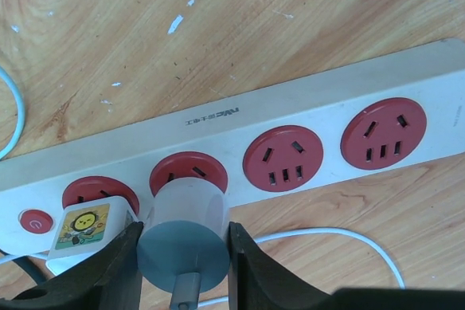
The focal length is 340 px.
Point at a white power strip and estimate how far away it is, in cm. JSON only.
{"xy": [438, 73], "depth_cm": 13.3}
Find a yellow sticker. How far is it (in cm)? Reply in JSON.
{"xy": [84, 222], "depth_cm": 14.5}
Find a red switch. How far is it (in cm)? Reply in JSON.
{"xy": [35, 219], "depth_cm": 16.4}
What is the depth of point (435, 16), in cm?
13.7
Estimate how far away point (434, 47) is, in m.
0.142
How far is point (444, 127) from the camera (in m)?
0.142
